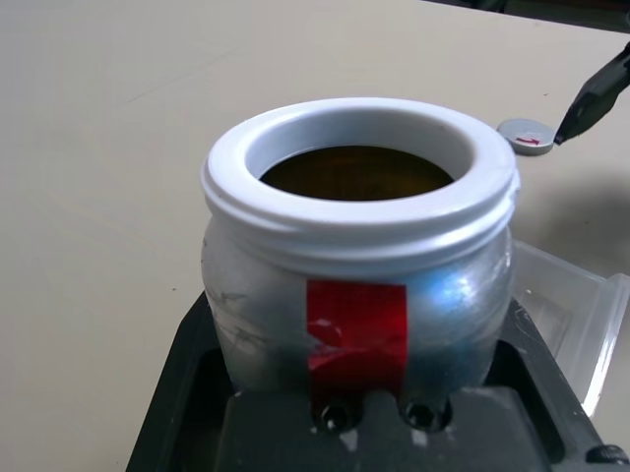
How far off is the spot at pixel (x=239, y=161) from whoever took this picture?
approx. 7.0 cm
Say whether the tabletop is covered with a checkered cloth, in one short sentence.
No, the tabletop is plain and bare.
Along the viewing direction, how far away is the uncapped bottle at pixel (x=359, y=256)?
approx. 5.8 cm
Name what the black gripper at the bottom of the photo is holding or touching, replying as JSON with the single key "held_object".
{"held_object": "silver container with a white threaded neck"}
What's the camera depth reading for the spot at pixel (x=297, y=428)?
approx. 5.8 cm
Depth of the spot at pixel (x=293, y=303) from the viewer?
approx. 6.3 cm
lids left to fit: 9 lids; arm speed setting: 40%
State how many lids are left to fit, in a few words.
9 lids
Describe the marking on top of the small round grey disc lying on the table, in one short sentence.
It has a red mark that looks like an arrow.
